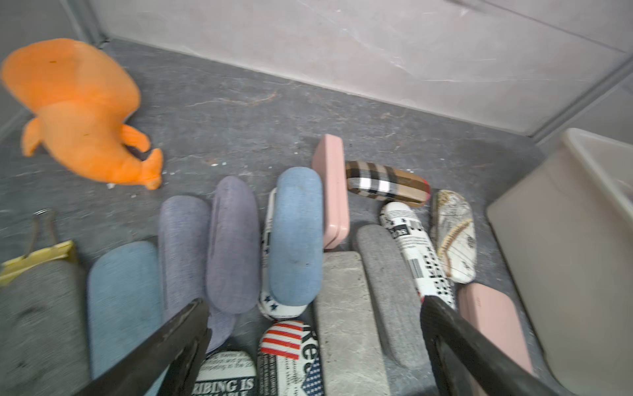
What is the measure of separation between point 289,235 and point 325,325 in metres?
0.100

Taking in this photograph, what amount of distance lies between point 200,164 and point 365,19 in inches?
17.05

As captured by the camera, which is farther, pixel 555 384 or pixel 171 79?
pixel 171 79

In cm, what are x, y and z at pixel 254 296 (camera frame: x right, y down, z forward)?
(-6.4, 10.5, 23.2)

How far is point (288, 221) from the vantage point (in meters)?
0.263

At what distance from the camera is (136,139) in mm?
333

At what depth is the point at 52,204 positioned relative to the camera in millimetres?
272

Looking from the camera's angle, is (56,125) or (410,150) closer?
(56,125)

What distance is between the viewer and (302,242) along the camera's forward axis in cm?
25.1

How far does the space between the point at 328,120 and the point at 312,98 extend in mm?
74

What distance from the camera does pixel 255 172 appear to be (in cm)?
36.8

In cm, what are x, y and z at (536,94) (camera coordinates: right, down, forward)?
(59.2, -23.7, 59.0)

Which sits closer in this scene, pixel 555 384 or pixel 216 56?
pixel 555 384

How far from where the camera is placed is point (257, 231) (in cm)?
28.2

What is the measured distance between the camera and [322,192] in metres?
0.304

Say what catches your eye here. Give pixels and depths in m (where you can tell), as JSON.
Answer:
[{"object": "clip", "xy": [37, 257]}, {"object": "blue case", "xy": [295, 237], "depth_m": 0.254}]

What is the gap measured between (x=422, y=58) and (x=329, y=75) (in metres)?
0.223

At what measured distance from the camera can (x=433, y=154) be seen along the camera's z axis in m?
0.508
